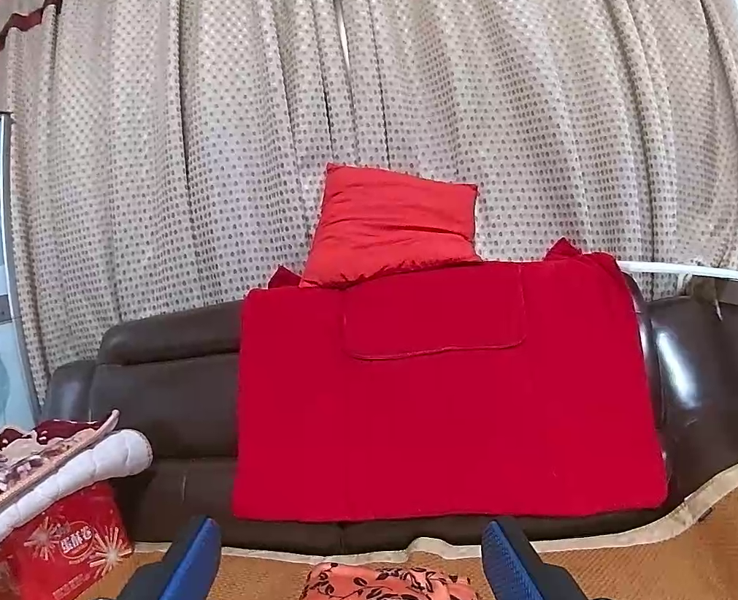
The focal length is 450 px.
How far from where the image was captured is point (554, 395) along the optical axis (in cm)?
81.4

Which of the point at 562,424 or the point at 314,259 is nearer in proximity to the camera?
the point at 562,424

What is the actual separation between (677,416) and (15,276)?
6.371 ft

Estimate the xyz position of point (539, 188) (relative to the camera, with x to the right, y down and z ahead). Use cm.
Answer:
(47.3, -32.8, 117.5)

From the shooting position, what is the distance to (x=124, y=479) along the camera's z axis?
2.727 ft

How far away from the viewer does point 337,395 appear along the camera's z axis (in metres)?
0.884

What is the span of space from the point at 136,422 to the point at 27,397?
635 mm

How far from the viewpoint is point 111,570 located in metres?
0.661

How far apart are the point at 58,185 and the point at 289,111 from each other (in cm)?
79.0

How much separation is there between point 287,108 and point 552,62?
74.4cm

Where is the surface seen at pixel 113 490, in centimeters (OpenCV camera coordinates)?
(-53.9, 37.4, 76.7)

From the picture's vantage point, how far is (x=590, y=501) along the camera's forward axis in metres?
0.704

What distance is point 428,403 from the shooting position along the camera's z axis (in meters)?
0.845

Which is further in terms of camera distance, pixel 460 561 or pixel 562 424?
pixel 562 424

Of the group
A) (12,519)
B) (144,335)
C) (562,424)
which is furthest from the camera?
(144,335)

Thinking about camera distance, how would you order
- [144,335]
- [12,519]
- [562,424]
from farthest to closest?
[144,335]
[562,424]
[12,519]

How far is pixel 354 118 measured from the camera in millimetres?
1210

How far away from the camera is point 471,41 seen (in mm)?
1167

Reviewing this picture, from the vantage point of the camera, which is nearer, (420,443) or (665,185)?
(420,443)

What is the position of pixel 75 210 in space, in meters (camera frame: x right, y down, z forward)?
(-0.911, -0.334, 1.193)

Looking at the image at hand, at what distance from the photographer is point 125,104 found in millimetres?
1157

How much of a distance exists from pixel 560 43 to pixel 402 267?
874 mm

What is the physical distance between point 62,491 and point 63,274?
2.948 feet
